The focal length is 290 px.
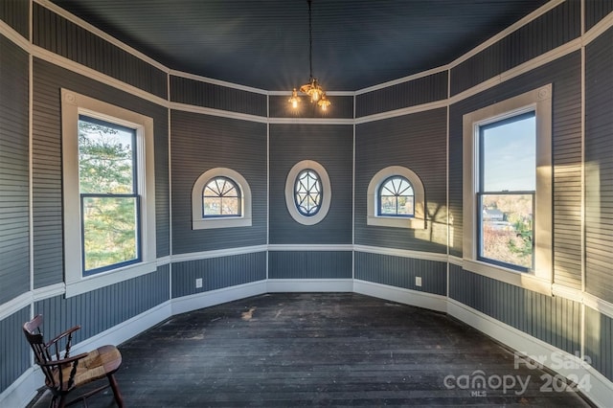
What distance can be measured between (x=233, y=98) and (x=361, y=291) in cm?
370

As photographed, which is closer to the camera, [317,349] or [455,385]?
[455,385]

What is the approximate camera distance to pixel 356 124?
472cm

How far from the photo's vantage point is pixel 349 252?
4.83m

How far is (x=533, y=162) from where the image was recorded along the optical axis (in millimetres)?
2811

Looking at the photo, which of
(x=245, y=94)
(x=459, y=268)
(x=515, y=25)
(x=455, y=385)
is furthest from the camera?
(x=245, y=94)

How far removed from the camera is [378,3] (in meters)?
2.66

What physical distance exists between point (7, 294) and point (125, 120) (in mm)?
1978

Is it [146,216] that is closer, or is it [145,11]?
[145,11]

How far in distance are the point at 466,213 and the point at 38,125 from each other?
4493 mm

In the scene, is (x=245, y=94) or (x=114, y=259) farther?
(x=245, y=94)

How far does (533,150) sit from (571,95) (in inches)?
21.0

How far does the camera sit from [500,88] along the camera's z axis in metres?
3.12

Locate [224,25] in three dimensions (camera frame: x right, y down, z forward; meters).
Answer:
(-0.85, -1.85, 2.97)

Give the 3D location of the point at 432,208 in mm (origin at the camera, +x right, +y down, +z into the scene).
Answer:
(1763, 60, 4012)

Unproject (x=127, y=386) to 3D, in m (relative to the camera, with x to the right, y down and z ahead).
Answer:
(-1.52, 1.55, 2.44)

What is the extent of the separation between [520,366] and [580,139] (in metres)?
2.11

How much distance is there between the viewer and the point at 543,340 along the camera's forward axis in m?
2.72

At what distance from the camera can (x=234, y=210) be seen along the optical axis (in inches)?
177

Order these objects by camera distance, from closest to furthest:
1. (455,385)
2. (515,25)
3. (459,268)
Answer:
(455,385) < (515,25) < (459,268)

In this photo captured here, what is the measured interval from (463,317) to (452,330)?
1.11 ft

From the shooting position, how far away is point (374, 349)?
3008mm

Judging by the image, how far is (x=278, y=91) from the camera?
15.3 feet
